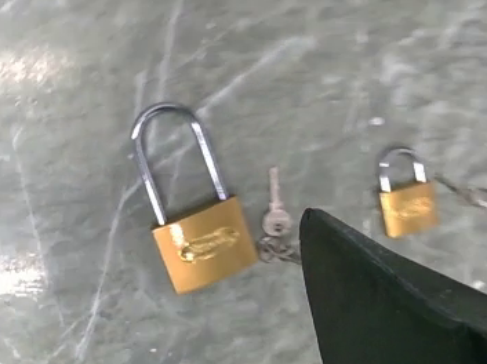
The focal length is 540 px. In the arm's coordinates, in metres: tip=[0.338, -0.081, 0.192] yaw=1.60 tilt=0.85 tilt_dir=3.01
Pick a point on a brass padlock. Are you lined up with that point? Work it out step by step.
Brass padlock: at (204, 246)
Where the gripper would land if lowered vertically: (106, 167)
Gap right in the image: about 0.059 m
Gap up in the image: about -0.046 m
Image right, in the arm's axes = (cos(yaw), sin(yaw)) = (cos(1.60), sin(1.60)) = (-0.029, 1.000)
Image up, in the arm's axes = (-sin(yaw), cos(yaw)) = (-1.000, -0.029)
Move = gap right * image right + gap up * image up = 0.059 * (-0.029, 1.000) + (-0.046) * (-1.000, -0.029) = (0.044, 0.060) m
Goal = tip + move = (0.338, -0.081) + (0.044, 0.060) = (0.382, -0.021) m
Length of the move = sqrt(0.044^2 + 0.060^2) = 0.074 m
Lined up (within 0.02 m)? 0.074 >= 0.02, so no
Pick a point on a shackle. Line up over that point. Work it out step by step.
Shackle: at (164, 108)
Where the gripper would land if lowered vertically: (106, 167)
Gap right in the image: about 0.035 m
Gap up in the image: about 0.037 m
Image right, in the arm's axes = (cos(yaw), sin(yaw)) = (cos(1.60), sin(1.60)) = (-0.029, 1.000)
Image up, in the arm's axes = (-sin(yaw), cos(yaw)) = (-1.000, -0.029)
Move = gap right * image right + gap up * image up = 0.035 * (-0.029, 1.000) + 0.037 * (-1.000, -0.029) = (-0.038, 0.034) m
Goal = tip + move = (0.338, -0.081) + (-0.038, 0.034) = (0.300, -0.047) m
Length of the move = sqrt((-0.038)^2 + 0.034^2) = 0.051 m
Lined up before the move (within 0.02 m)? 0.051 >= 0.02, so no
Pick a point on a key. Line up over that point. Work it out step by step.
Key: at (275, 222)
Where the gripper would land if lowered vertically: (106, 167)
Gap right in the image: about 0.108 m
Gap up in the image: about -0.035 m
Image right, in the arm's axes = (cos(yaw), sin(yaw)) = (cos(1.60), sin(1.60)) = (-0.029, 1.000)
Image up, in the arm's axes = (-sin(yaw), cos(yaw)) = (-1.000, -0.029)
Move = gap right * image right + gap up * image up = 0.108 * (-0.029, 1.000) + (-0.035) * (-1.000, -0.029) = (0.032, 0.109) m
Goal = tip + move = (0.338, -0.081) + (0.032, 0.109) = (0.370, 0.028) m
Length of the move = sqrt(0.032^2 + 0.109^2) = 0.114 m
Lined up before the move (within 0.02 m)? 0.114 >= 0.02, so no
